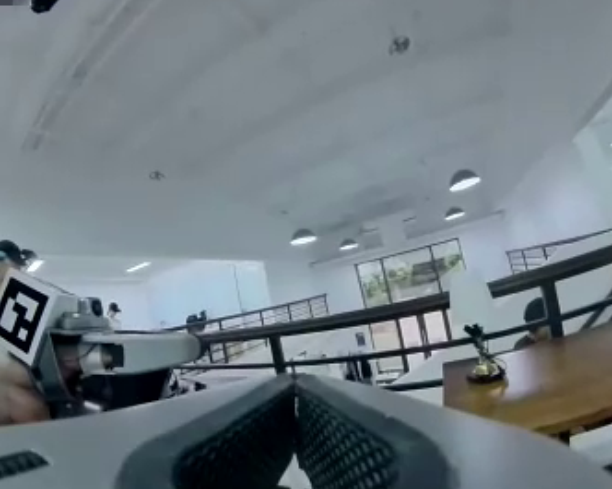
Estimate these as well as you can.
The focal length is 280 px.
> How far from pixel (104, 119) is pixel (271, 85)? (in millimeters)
Somewhere around 2028 millimeters.
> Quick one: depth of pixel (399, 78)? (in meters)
I'd estimate 3.203 meters.
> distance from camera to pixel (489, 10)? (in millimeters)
2232 millimeters, roughly.
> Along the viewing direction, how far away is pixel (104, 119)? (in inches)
Roughly 104.9 inches from the viewpoint.
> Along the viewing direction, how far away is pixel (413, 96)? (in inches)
About 138.8 inches.
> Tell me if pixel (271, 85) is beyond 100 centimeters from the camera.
yes
